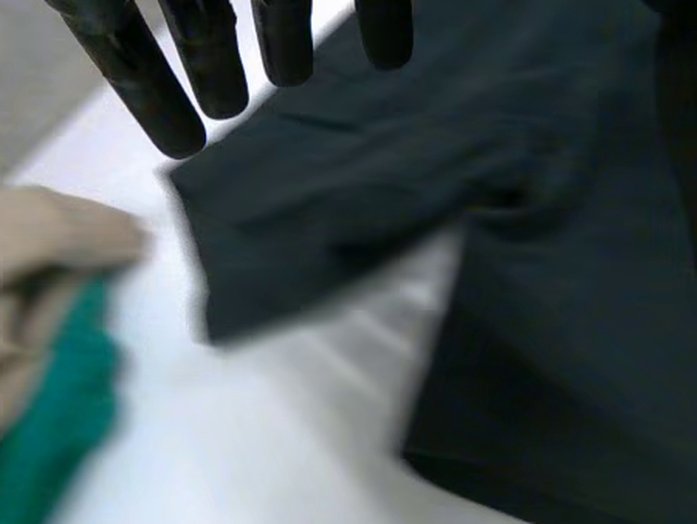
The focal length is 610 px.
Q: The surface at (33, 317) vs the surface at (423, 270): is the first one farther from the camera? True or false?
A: True.
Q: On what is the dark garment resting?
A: On a white surface.
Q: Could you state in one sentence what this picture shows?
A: The picture shows a robotic hand above a dark garment laid on a white surface, with other fabrics to the left.
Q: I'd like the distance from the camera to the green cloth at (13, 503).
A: Roughly 30.4 centimeters.
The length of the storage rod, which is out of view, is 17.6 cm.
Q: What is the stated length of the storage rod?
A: The stated length of the storage rod is 17.6 cm.
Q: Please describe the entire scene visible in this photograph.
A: A dark garment with a visible short sleeve is spread out on a white surface. Beige and green fabrics lie at the left side, and black robotic fingers extend into view from the top. Much of the image is slightly blurred.
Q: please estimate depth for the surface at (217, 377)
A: Roughly 30.5 centimeters.
